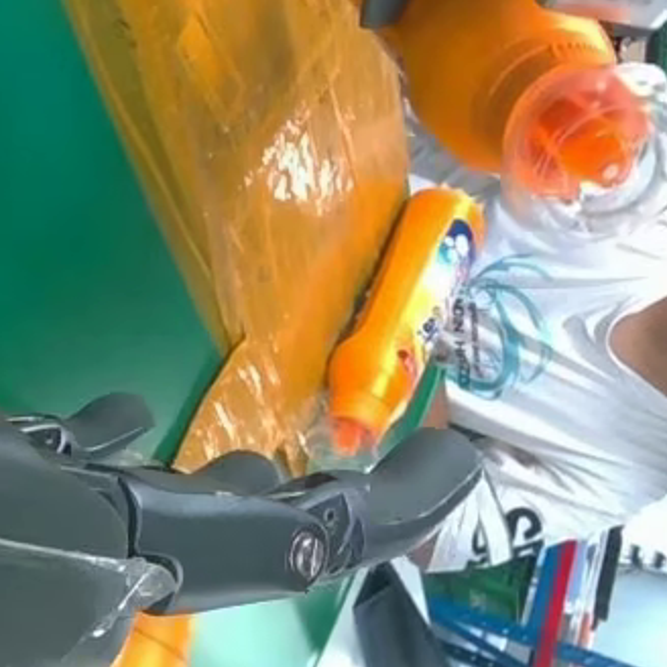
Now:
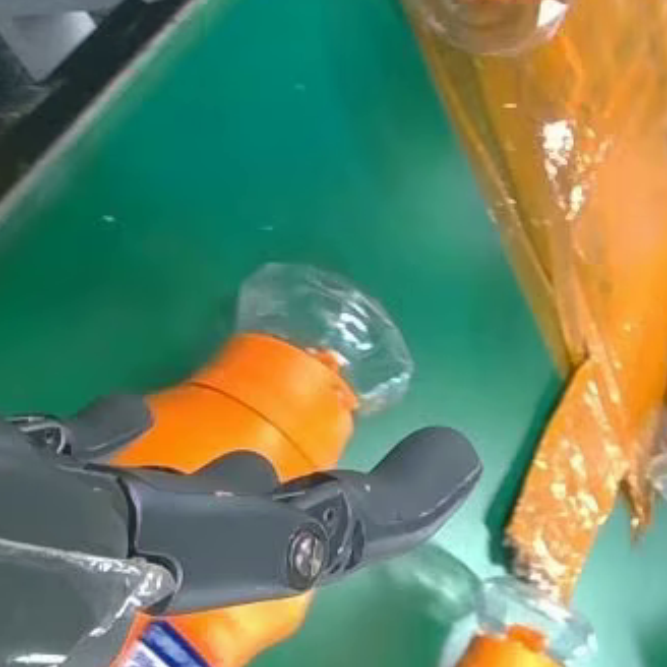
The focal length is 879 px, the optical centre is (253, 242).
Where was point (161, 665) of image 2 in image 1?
out of view
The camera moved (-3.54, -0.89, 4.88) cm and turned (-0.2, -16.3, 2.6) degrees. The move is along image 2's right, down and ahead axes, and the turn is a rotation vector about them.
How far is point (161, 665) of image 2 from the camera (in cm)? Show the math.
Match in image 1: out of view, so can't triangulate
Estimated depth ≈ 22.0 cm
